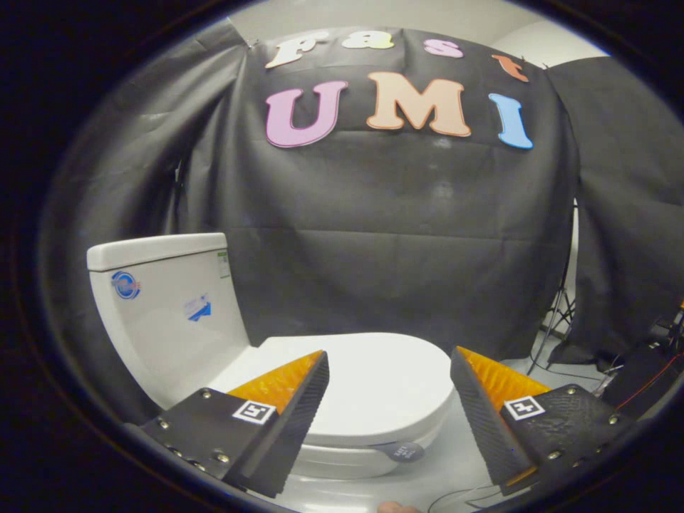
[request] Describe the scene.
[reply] A white toilet with its lid down stands in front of a black cloth backdrop. Colorful letters spelling "Fast UMI" hang on the cloth. Two gripper fingers with orange and black parts reach in from the bottom of the view.
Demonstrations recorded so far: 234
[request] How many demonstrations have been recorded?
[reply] So far, 234 demonstrations have been recorded.
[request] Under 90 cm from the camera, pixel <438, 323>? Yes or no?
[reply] Yes
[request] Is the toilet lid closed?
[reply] Yes, it's closed.
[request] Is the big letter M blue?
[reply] No, it's orange.
